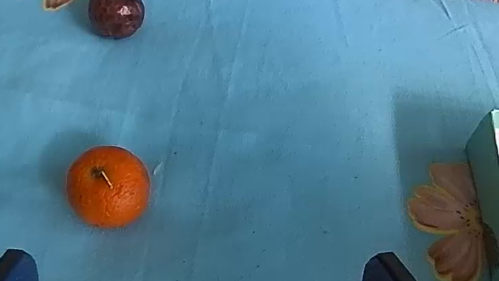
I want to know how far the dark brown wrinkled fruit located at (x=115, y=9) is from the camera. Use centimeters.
23.1
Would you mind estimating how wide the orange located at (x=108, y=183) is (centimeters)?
3.6
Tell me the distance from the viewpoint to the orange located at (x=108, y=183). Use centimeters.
16.4
